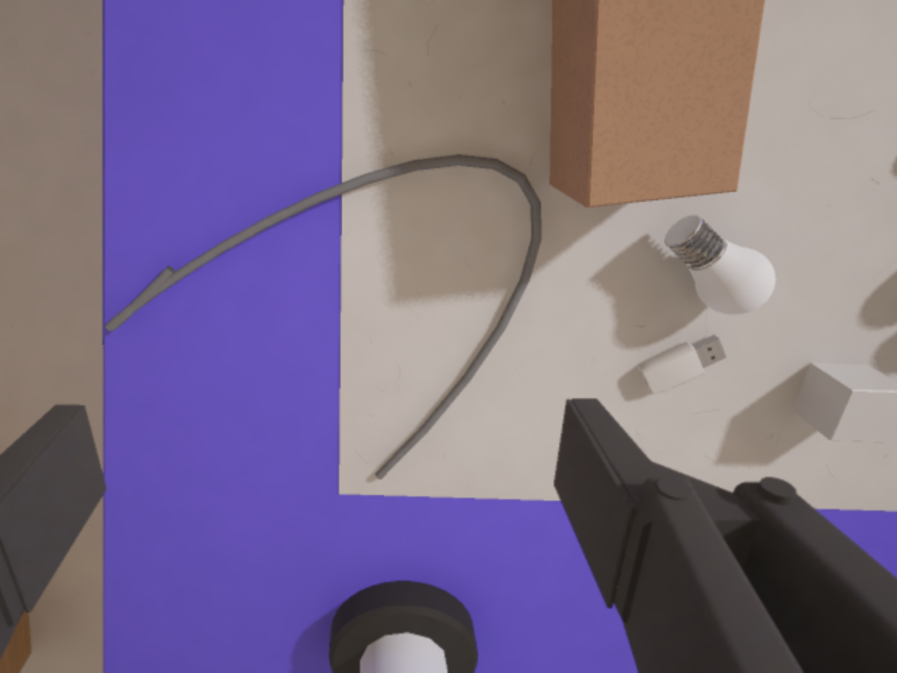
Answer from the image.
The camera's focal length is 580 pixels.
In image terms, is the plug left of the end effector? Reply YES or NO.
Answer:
NO.
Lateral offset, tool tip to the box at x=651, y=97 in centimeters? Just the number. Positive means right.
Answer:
10
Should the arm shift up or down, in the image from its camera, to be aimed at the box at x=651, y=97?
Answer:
up
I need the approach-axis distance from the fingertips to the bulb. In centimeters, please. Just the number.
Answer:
13
